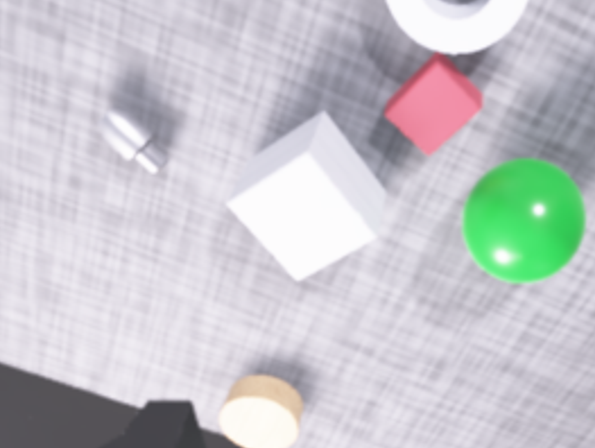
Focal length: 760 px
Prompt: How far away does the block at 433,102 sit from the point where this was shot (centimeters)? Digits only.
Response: 34.3

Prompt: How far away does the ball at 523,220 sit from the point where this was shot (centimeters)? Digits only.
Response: 32.2

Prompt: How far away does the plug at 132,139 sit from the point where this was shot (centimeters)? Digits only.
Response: 38.4

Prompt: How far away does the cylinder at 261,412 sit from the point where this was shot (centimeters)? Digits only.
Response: 46.6

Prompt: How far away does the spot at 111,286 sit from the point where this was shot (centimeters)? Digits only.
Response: 46.0

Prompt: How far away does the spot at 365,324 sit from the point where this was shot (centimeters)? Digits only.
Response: 43.9

